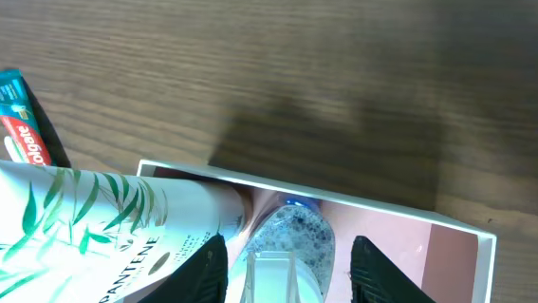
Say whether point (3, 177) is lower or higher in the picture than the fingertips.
Higher

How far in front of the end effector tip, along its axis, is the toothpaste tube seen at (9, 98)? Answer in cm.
Roughly 20.5 cm

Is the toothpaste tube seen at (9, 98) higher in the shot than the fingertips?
Yes

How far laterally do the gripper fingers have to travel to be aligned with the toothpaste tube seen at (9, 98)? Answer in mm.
Left: 264 mm

